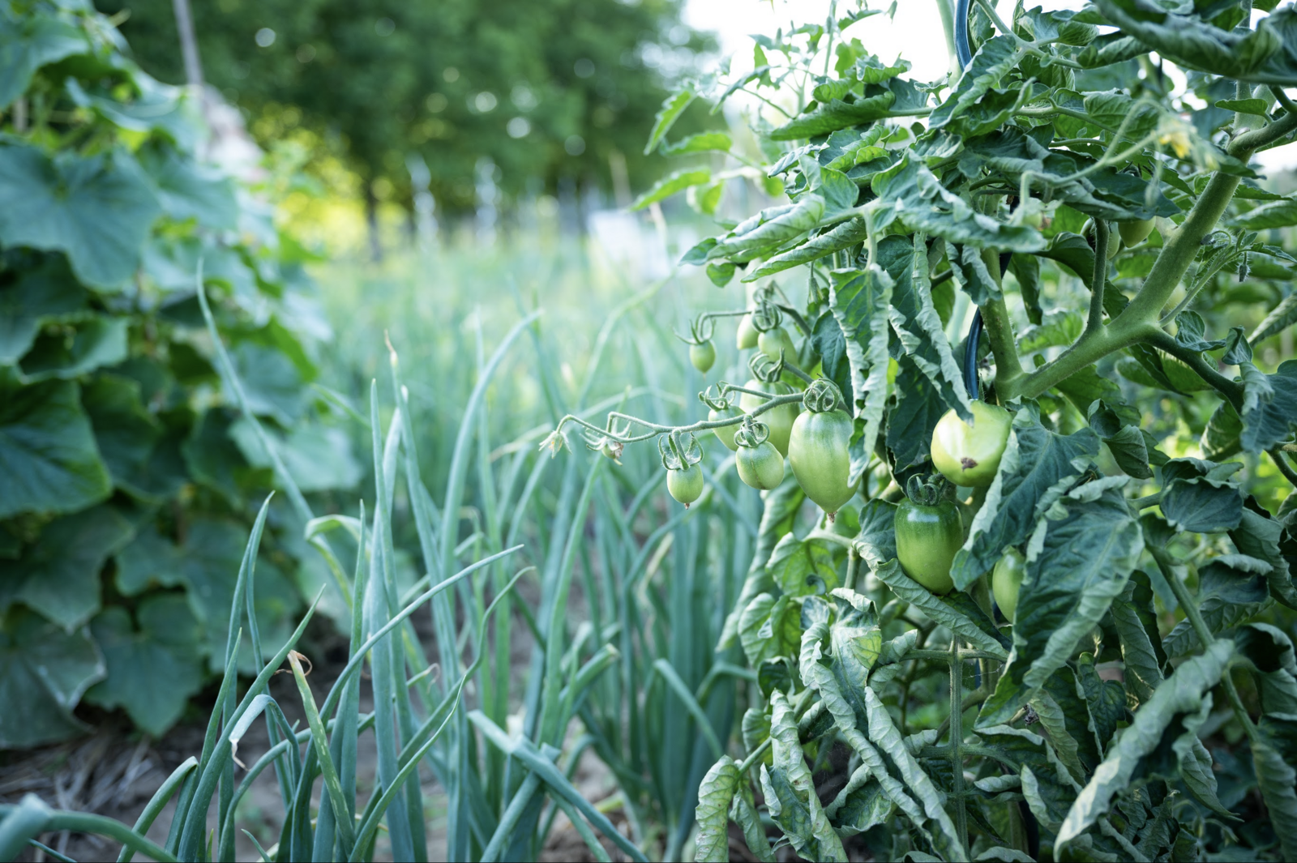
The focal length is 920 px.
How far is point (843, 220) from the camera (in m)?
0.48
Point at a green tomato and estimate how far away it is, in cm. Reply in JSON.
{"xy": [823, 458], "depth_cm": 47.6}
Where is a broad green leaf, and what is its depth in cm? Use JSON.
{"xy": [1065, 588], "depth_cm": 43.3}
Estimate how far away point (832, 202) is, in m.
0.47
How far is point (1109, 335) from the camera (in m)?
0.51
